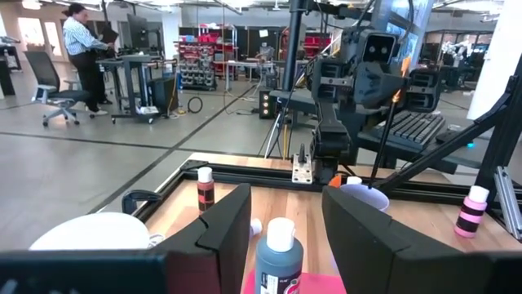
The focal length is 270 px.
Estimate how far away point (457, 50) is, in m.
4.498
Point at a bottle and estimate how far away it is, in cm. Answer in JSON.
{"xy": [278, 248], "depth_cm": 25.7}
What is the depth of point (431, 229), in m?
0.526
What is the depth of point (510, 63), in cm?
310.1
